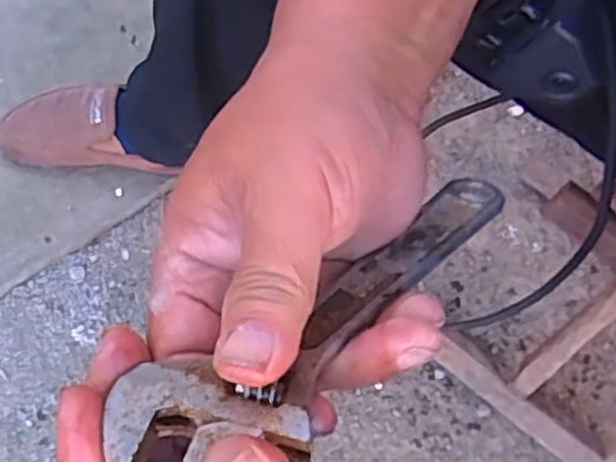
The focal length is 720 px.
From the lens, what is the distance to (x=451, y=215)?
0.298m

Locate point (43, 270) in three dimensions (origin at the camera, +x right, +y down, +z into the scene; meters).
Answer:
(-0.268, 0.040, 0.689)

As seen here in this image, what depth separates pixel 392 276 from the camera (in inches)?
10.11

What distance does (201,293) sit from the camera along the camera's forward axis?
8.90 inches

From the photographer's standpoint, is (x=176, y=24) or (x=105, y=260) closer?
(x=176, y=24)

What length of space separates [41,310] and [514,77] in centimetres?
53.8

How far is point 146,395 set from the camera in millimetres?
194

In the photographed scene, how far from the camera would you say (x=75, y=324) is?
2.256ft

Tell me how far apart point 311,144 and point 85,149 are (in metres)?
0.561

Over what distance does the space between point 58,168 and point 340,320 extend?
55.4 centimetres

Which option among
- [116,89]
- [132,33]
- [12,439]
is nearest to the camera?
[12,439]

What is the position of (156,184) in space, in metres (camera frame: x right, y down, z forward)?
(-0.160, -0.049, 0.736)

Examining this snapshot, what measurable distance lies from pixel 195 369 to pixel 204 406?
1.4 centimetres

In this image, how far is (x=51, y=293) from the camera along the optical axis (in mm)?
688

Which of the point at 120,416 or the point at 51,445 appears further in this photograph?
the point at 51,445

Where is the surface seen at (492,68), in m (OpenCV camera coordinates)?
(0.066, -0.061, 0.289)

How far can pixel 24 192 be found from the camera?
699 mm

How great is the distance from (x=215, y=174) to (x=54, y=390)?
52.1cm

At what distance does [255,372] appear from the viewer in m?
0.188

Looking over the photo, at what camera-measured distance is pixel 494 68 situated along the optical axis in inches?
11.35

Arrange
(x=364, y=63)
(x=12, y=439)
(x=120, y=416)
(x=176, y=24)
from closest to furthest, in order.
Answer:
(x=120, y=416) < (x=364, y=63) < (x=176, y=24) < (x=12, y=439)

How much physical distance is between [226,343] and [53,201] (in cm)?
57.1
